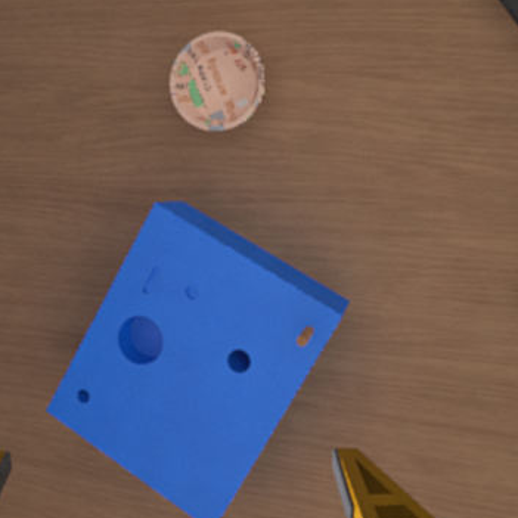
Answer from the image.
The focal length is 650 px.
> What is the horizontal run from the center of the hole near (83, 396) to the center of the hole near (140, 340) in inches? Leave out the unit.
2.1
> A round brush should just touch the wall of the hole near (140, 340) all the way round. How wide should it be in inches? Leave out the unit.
1.2
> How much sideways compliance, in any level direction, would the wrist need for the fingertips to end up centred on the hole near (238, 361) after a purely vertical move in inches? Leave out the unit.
2.1
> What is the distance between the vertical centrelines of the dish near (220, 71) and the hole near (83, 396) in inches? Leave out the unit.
8.3
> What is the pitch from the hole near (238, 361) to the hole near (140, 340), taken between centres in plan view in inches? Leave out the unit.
2.4
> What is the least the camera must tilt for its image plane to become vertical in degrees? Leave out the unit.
76
